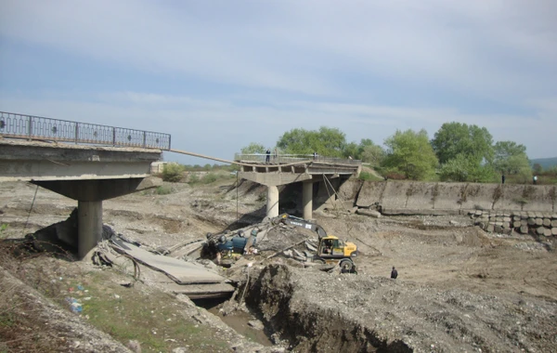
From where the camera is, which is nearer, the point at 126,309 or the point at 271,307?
the point at 126,309

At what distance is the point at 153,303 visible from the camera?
1298 cm

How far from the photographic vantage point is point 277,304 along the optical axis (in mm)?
14945

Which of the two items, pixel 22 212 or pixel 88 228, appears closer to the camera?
pixel 88 228

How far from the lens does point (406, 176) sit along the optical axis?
49656mm

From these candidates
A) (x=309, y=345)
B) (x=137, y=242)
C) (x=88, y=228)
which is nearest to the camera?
(x=309, y=345)

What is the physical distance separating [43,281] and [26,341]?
636 centimetres

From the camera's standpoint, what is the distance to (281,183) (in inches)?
1177

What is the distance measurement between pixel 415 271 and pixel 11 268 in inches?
761

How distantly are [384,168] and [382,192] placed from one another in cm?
1428

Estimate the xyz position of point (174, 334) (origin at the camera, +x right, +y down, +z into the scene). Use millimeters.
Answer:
(-2720, 4159, 11141)

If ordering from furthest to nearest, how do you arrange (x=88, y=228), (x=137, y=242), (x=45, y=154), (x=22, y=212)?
1. (x=22, y=212)
2. (x=137, y=242)
3. (x=88, y=228)
4. (x=45, y=154)

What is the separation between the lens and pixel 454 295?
1453cm

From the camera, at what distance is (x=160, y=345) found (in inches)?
406

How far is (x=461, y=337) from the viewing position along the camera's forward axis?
35.8 feet

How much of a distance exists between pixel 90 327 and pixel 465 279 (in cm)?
1911

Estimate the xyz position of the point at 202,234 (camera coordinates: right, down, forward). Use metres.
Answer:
(-5.72, 4.38, 32.03)

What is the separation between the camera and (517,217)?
32.3 meters

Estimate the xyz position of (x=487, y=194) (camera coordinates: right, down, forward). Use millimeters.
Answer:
(17560, 1519, 35562)

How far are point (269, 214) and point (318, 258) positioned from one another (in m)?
9.14

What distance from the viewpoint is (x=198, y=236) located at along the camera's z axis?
30.9 meters

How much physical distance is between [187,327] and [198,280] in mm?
4745

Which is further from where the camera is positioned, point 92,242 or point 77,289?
point 92,242
